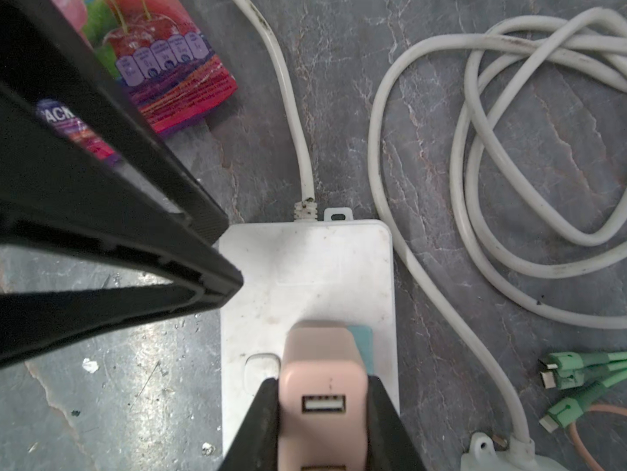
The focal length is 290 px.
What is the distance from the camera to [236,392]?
0.422 ft

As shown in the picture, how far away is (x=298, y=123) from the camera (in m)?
0.160

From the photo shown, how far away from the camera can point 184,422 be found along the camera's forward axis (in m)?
0.155

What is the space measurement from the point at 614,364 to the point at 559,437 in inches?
1.92

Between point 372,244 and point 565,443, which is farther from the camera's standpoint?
point 565,443

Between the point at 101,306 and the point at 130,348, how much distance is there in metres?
0.096

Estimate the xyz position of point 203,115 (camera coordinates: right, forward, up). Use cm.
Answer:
(-5.9, 16.2, 6.1)

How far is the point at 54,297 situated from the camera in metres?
0.072

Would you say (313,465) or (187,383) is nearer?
(313,465)

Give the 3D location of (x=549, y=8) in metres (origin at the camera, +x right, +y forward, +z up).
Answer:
(0.140, 0.168, 0.126)

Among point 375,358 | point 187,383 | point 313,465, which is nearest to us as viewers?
point 313,465

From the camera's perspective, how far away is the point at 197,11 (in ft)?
0.536

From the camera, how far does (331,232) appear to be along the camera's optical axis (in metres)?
0.132

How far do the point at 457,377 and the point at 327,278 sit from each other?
3.81 inches

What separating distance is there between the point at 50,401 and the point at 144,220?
157mm

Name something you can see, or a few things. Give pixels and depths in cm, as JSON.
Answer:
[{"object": "white power strip", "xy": [305, 263], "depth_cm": 13.1}, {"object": "salmon pink plug", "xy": [321, 362], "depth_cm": 8.3}]

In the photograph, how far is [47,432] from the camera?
0.153 metres

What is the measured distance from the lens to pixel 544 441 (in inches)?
6.23
